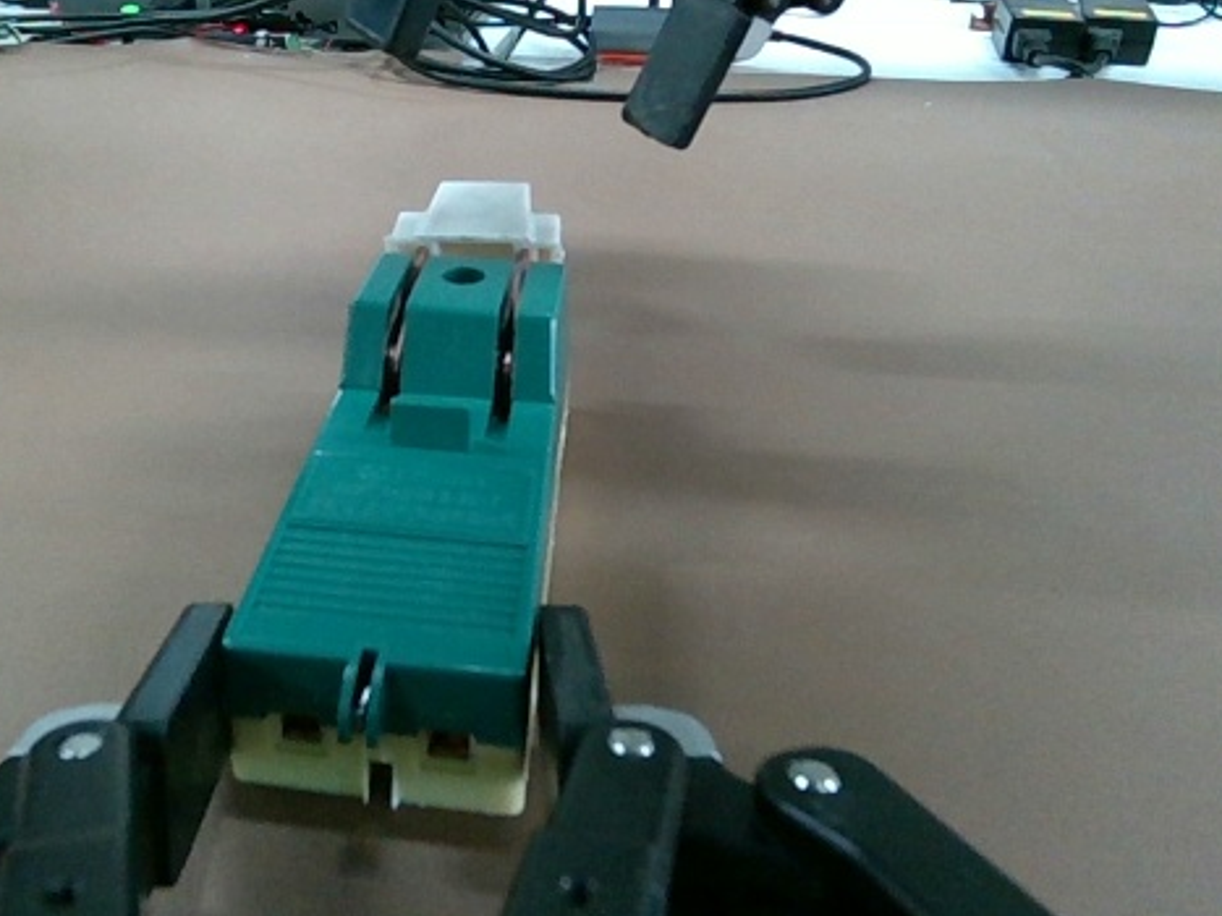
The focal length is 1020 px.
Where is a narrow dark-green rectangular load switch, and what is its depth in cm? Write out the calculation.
Location: (425, 550)
Endpoints: (298, 481), (555, 508)
Apparent span = √((555 − 298)² + (508 − 481)²) = 258 px
Physical span ≈ 4.4 cm
Depth = focal length × physical span / apparent span = 1020 × 4.4 / 258 = 17.4 cm
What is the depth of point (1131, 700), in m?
0.169
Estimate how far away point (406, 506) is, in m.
0.167
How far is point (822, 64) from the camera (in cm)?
61.8
